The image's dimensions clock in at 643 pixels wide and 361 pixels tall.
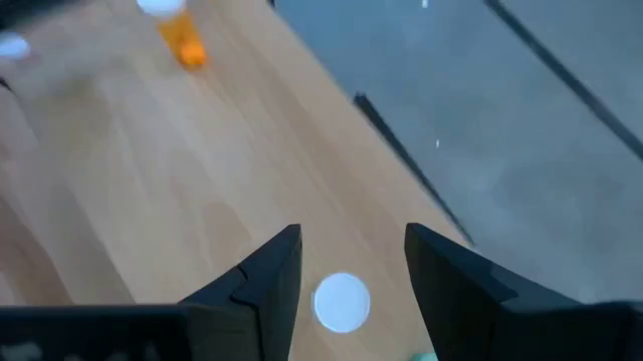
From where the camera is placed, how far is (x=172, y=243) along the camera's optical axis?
0.210 meters

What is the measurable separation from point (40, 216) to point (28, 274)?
2.38 inches

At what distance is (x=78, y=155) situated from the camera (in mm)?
221

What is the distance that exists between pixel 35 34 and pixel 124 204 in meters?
0.152

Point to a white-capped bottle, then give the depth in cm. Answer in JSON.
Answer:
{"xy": [342, 300], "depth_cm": 14.9}

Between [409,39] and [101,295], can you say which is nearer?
[101,295]

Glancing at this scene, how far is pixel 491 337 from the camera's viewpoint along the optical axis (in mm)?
60

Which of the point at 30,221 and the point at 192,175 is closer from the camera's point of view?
the point at 192,175

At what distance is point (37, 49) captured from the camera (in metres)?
0.238

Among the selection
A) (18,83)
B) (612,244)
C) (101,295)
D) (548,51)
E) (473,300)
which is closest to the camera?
(473,300)

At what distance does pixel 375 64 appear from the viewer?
142.3 cm

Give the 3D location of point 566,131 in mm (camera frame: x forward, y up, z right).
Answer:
(1390, 210, 1025)

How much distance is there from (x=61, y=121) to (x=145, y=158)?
67 millimetres

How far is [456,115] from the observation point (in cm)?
138.0

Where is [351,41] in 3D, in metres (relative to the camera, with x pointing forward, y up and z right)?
(1.446, 0.620, 0.102)

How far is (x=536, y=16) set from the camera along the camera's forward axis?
60.82 inches

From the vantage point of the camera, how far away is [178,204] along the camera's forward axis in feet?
0.709

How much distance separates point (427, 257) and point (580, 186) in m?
1.600
